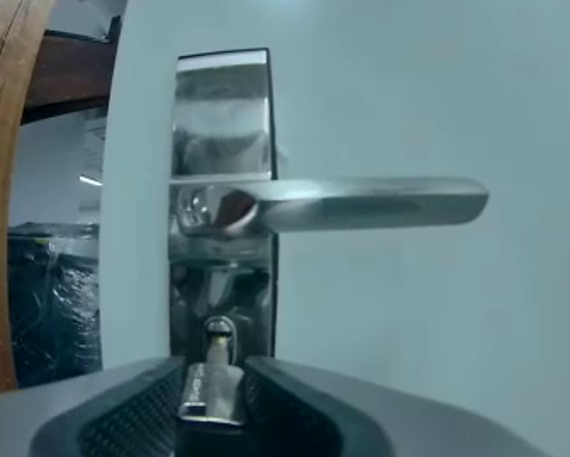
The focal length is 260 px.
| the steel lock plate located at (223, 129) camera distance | 15.3 centimetres |
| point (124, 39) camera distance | 15.8 centimetres |
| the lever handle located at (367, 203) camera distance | 9.4 centimetres |
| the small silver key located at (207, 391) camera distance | 9.4 centimetres |
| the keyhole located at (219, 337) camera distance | 14.2 centimetres |
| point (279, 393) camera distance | 8.2 centimetres |
